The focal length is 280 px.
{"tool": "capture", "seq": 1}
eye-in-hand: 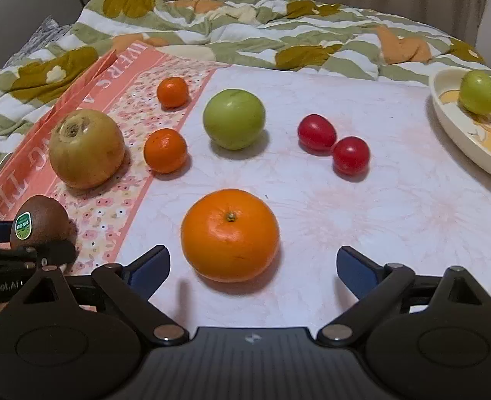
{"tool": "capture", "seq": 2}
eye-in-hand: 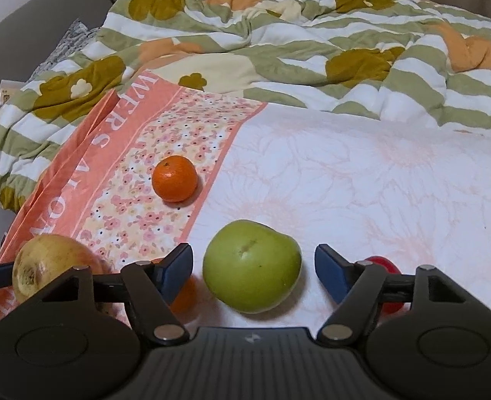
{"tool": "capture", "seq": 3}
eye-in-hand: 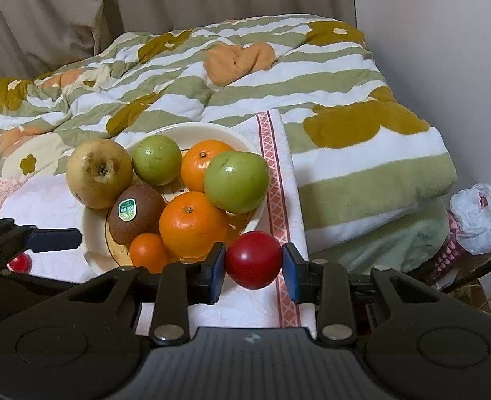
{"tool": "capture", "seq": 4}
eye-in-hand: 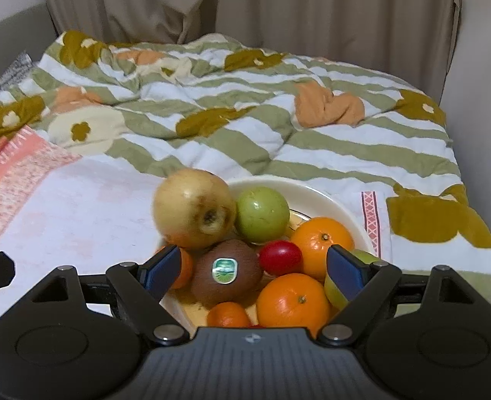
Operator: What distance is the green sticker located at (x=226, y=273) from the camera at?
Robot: 21.8 cm.
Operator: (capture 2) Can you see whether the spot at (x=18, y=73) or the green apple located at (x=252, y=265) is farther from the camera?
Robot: The spot at (x=18, y=73).
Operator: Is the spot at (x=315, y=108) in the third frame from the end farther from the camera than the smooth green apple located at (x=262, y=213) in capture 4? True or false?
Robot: True.
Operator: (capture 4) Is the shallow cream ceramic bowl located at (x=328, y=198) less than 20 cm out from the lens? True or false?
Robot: False.
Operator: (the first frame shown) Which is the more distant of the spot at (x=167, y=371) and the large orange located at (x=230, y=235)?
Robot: The large orange located at (x=230, y=235).
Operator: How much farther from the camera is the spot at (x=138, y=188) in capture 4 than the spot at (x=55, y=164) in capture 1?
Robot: 14.4 cm.
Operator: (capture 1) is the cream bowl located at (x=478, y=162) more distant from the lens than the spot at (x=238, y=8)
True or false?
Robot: False.
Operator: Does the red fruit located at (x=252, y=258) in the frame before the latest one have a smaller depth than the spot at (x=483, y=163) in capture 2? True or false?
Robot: True.
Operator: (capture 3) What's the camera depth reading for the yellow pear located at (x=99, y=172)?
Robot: 24.3 cm.
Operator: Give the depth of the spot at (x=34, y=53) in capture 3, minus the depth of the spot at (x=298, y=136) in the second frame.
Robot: 78.9 cm.
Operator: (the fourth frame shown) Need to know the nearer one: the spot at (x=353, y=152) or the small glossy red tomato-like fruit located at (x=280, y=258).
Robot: The small glossy red tomato-like fruit located at (x=280, y=258).
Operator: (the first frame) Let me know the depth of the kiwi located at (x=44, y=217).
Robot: 17.6 cm.
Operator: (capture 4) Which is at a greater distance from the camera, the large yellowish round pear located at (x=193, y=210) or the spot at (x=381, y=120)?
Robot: The spot at (x=381, y=120).
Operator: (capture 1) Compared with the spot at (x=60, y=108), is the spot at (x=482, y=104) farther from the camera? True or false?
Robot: False.
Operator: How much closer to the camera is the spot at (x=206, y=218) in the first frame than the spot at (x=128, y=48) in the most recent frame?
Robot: 98.9 cm.
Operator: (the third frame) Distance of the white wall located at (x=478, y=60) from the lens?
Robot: 40.7 cm.
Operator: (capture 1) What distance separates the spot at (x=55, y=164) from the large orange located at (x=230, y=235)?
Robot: 16.8 cm.
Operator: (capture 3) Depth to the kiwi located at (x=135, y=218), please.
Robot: 24.3 cm.
